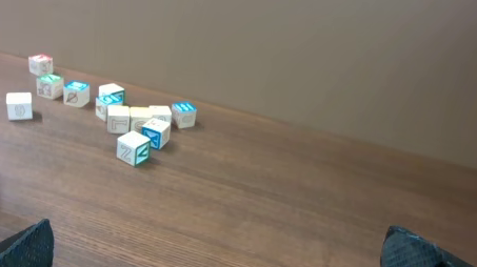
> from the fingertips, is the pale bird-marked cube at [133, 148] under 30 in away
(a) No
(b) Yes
(b) Yes
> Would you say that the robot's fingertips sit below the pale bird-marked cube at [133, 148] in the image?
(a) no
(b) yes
(b) yes
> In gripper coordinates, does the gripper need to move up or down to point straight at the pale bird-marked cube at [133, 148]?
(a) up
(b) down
(b) down
